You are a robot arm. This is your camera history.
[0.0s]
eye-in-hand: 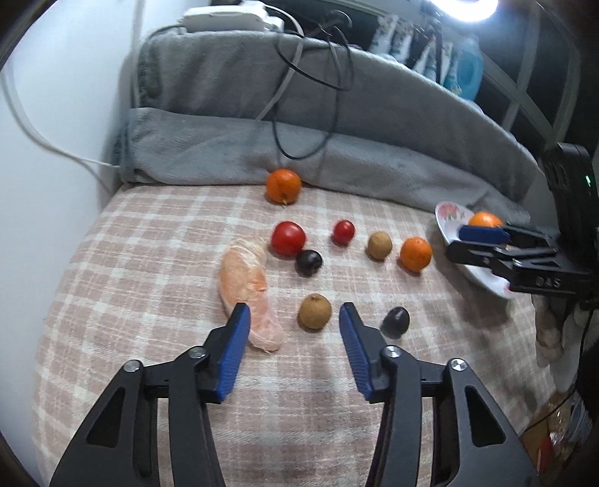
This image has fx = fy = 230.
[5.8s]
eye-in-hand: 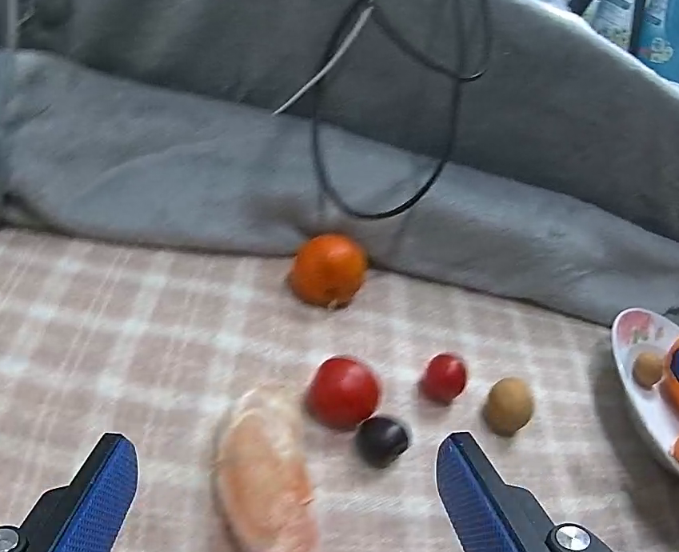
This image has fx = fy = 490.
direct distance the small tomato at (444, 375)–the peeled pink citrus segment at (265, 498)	4.8 inches
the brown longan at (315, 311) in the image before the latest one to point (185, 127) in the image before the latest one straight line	10.8 inches
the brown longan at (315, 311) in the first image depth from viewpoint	6.4 inches
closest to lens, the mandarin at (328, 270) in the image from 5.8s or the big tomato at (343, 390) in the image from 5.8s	the big tomato
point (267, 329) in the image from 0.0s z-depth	6.0 inches
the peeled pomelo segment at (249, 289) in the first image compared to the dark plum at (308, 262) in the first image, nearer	the peeled pomelo segment
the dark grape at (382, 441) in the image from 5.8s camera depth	8.4 inches
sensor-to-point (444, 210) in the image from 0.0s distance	11.4 inches
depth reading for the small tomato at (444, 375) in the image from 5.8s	9.9 inches
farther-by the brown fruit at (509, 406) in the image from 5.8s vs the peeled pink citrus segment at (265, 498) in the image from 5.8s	3.2 inches
